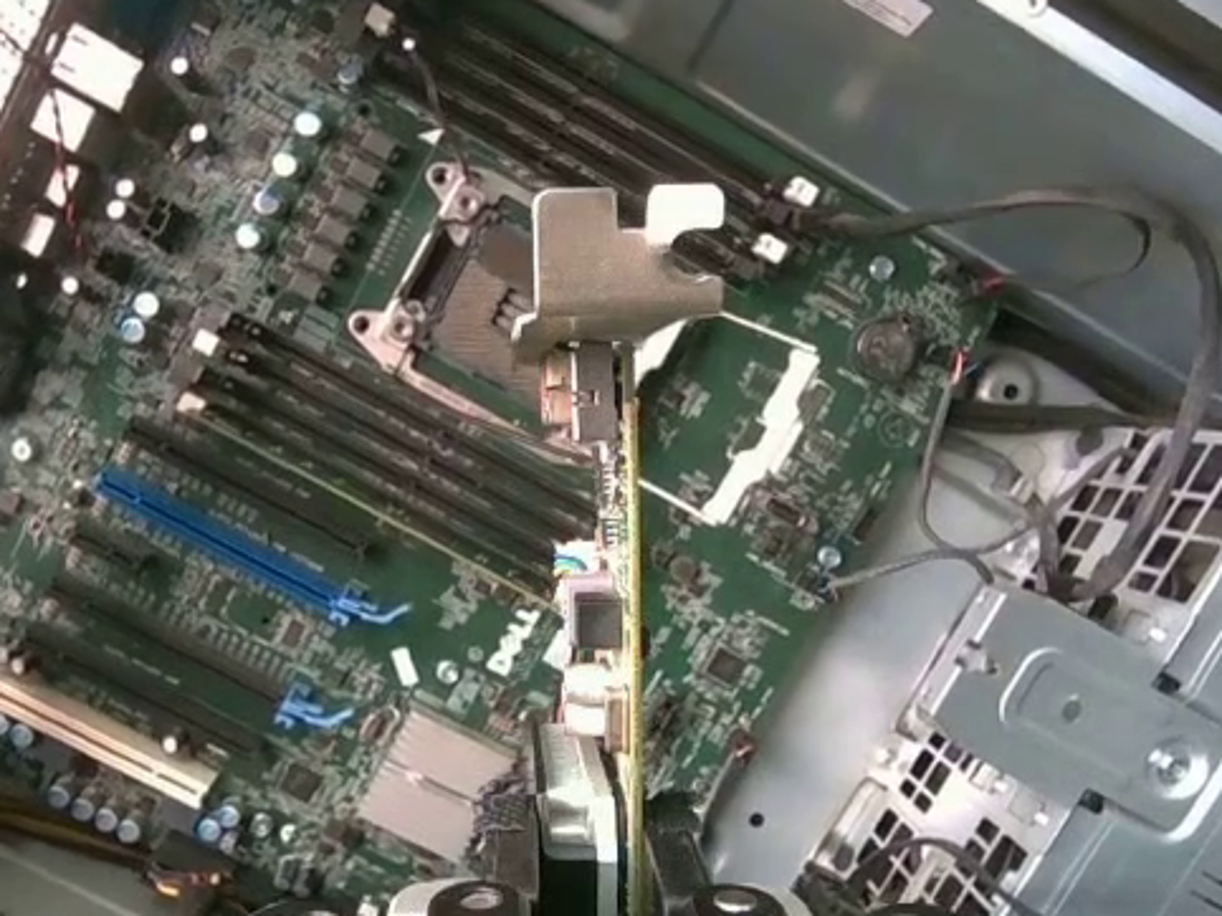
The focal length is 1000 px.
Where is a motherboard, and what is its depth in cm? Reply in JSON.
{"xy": [246, 600], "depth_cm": 34.9}
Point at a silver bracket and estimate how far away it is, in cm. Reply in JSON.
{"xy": [1033, 689], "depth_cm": 27.8}
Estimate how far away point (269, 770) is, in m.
0.357
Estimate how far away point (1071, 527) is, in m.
0.354
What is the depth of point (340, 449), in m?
0.339
